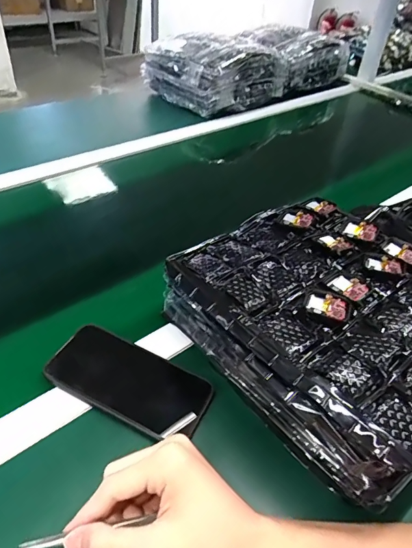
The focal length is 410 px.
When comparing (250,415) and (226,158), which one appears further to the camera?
(226,158)

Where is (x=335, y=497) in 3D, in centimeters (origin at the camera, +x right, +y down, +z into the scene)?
(11.6, 20.0, 37.0)

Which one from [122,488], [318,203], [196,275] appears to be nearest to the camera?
[122,488]

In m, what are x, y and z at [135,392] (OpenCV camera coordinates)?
(-0.069, 0.116, 0.405)

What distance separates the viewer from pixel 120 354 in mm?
435

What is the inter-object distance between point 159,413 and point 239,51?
3.028ft

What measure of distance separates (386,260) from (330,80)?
3.525ft

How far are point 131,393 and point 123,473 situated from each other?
4.60 inches

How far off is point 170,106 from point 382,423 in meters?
1.017

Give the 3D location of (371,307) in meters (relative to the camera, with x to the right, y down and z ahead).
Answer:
(0.162, 0.033, 0.405)

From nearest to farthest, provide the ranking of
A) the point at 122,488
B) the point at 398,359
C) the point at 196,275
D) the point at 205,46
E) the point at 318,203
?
the point at 122,488 < the point at 398,359 < the point at 196,275 < the point at 318,203 < the point at 205,46

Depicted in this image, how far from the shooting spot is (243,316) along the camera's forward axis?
14.64 inches

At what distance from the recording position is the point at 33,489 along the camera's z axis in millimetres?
543

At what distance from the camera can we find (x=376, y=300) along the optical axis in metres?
0.414

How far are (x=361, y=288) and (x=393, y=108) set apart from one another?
3.366ft

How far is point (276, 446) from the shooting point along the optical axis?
1.344ft

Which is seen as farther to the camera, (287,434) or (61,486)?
(61,486)

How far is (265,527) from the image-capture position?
286 millimetres

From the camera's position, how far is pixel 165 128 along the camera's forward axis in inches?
47.38

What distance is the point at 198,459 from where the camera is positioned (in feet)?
0.991

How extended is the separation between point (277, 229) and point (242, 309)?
156 millimetres

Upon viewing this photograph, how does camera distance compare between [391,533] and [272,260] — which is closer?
[391,533]

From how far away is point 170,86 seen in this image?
3.440 feet
